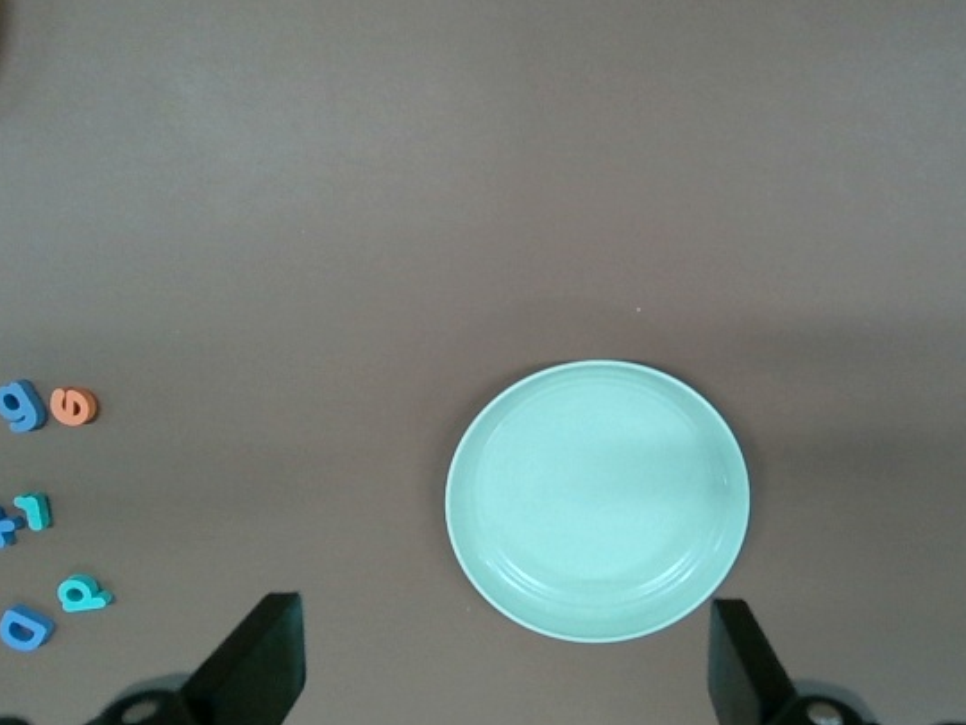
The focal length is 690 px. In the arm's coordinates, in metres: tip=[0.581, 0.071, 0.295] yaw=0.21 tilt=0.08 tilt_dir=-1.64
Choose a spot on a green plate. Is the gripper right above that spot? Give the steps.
Green plate: at (598, 498)
Spot straight below the gripper: (546, 373)
Offset right in the image ≈ 0.034 m
Offset up in the image ≈ -0.092 m
Image right, in the arm's axes = (cos(yaw), sin(yaw)) = (cos(0.21), sin(0.21)) = (0.978, 0.208)
Image up, in the arm's axes = (-sin(yaw), cos(yaw)) = (-0.208, 0.978)
Move = offset right · image right + offset up · image up = 0.034 · (0.978, 0.208) + (-0.092) · (-0.208, 0.978) = (0.052, -0.083) m
Goal = tip + move = (0.581, 0.071) + (0.052, -0.083) = (0.633, -0.012) m
Distance to move = √(0.052² + (-0.083)²) = 0.098 m
Lined up (within 0.02 m)? 0.098 ≥ 0.02, so no
